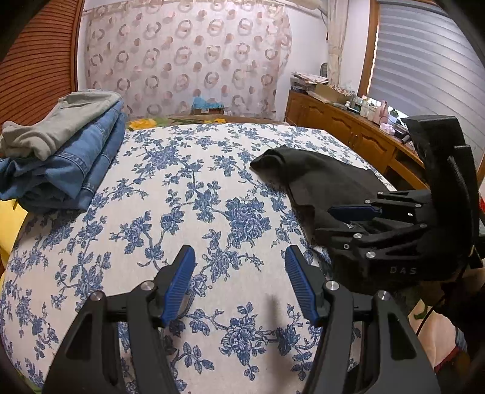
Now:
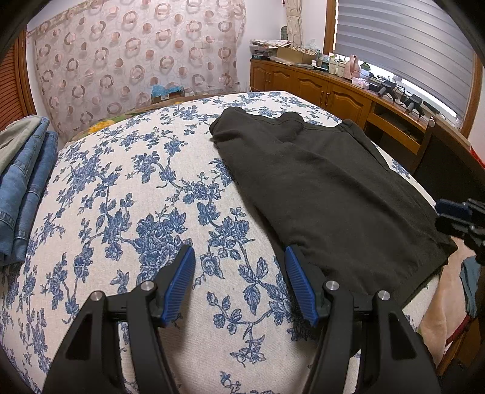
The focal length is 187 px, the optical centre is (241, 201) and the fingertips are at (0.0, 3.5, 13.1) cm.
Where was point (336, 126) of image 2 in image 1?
[362, 166]
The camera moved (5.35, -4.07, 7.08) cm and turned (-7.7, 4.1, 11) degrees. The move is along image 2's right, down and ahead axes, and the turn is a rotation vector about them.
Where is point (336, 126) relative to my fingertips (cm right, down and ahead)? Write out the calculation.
Match in image 1: (362, 166)
Lens distortion: too large to triangulate
Estimated depth ~ 26.1 cm
Right of the camera ~ 15.6 cm
Down from the camera ~ -12.3 cm
From the fingertips = (right, down, depth) - fingertips = (15.6, -12.3, 26.1) - (0.0, 3.5, 13.1) = (15.6, -15.8, 13.0) cm
Between the fingers? no
